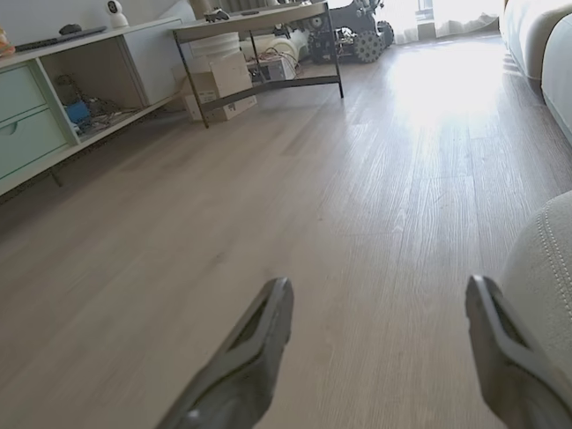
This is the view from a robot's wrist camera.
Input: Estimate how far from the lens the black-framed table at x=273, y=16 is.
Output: About 2.01 metres
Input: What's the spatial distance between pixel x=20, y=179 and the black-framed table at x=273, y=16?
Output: About 1.17 metres
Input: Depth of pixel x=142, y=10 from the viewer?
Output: About 2.76 metres
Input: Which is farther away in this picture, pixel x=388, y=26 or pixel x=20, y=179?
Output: Pixel x=388, y=26
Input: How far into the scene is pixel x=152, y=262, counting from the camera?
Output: About 1.26 metres
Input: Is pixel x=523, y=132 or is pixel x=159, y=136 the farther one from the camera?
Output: Pixel x=159, y=136
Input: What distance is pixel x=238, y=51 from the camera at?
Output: About 2.64 metres
